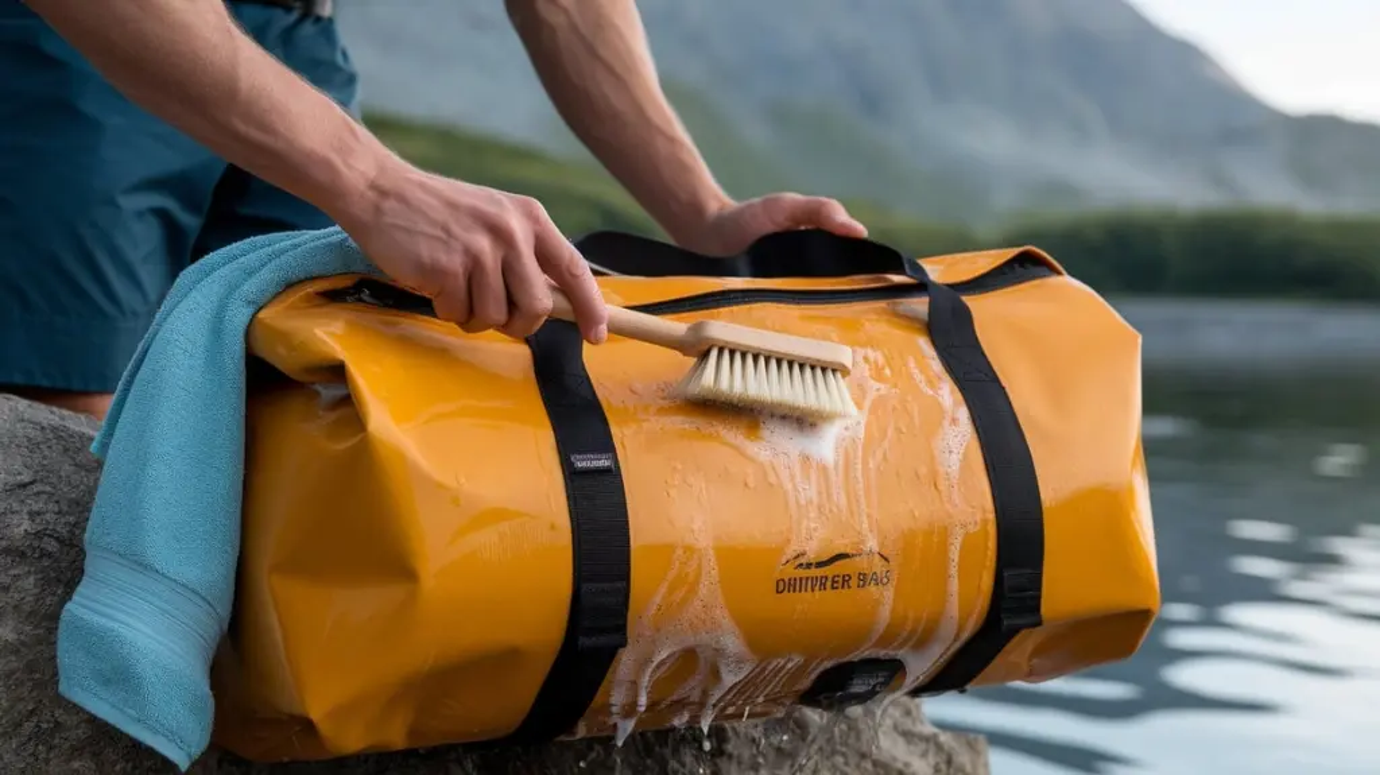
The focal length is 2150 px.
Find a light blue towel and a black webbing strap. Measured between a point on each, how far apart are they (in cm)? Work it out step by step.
Light blue towel: pixel (178, 498), depth ≈ 125.1 cm
Black webbing strap: pixel (586, 535), depth ≈ 127.3 cm
Gap across the image ≈ 23.8 cm
Depth gap = 127.3 - 125.1 = 2.2 cm
Distance = sqrt(gap across the image^2 + depth gap^2) = sqrt(23.8^2 + 2.2^2) = 23.9 cm
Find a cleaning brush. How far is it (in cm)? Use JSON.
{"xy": [744, 363], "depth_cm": 137.0}
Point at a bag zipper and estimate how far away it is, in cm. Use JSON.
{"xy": [729, 294], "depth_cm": 146.1}
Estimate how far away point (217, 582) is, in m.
1.254
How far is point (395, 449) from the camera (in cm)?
122.3
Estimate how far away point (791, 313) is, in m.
1.469
